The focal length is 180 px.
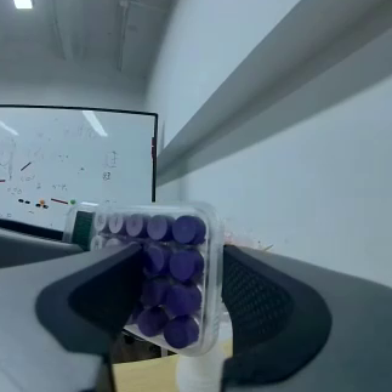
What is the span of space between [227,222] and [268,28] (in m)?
0.653

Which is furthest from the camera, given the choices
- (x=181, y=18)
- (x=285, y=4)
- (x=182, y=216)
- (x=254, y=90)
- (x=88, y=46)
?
(x=88, y=46)

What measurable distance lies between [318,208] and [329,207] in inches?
1.09

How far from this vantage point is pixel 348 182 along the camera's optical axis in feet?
1.048

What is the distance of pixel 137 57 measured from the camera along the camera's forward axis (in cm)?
186.2

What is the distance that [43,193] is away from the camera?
821mm

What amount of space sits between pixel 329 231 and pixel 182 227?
406 millimetres

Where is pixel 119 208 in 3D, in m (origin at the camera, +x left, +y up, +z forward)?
(0.051, -0.009, 0.118)

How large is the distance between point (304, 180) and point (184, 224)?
16.66 inches

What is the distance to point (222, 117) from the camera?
674mm

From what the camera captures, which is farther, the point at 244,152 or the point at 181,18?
the point at 181,18

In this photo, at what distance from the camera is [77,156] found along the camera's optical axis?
0.888 meters

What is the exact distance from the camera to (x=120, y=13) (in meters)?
1.281

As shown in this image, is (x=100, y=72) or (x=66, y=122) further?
(x=100, y=72)

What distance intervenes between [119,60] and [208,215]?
273.3 cm

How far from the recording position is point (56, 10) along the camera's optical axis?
983mm

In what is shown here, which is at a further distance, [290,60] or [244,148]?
[244,148]

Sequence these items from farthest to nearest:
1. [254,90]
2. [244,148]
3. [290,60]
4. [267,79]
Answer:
[244,148] > [254,90] > [267,79] > [290,60]

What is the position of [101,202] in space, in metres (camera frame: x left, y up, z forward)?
(0.505, -0.047, 0.920)

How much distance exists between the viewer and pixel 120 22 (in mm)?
1401

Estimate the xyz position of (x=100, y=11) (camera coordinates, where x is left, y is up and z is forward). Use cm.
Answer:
(105.4, 197.5, 119.9)

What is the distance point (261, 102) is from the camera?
0.524 meters

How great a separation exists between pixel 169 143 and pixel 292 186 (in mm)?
696
